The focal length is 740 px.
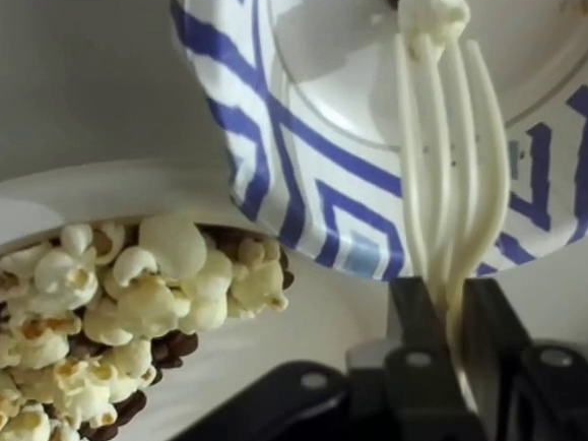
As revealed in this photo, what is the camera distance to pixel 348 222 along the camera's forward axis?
181 mm

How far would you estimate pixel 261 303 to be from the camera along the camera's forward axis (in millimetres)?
209

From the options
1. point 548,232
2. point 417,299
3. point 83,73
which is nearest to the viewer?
point 417,299

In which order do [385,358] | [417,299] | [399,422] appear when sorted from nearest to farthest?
1. [399,422]
2. [385,358]
3. [417,299]

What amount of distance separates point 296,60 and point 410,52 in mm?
29

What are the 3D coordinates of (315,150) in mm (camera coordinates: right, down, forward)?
(5, -17, 184)

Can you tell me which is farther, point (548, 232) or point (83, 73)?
point (548, 232)

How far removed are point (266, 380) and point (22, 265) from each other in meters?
0.085

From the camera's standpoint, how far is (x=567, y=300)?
280mm

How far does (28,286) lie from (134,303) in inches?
1.02

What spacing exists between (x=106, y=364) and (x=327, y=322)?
0.075 meters

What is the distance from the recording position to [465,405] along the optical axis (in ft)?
0.357

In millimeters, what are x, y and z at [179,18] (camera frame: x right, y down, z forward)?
(-21, -38, 142)

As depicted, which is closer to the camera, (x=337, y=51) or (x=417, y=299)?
(x=417, y=299)

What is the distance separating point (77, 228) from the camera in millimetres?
177

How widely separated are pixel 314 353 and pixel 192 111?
0.340ft

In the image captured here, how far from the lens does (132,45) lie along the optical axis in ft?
0.579

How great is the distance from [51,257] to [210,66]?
6.4cm

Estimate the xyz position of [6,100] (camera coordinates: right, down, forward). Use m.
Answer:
(-0.067, -0.028, 0.176)

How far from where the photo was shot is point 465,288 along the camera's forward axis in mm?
166

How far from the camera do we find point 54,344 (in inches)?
7.76

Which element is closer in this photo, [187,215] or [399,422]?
[399,422]

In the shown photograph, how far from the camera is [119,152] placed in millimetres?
192
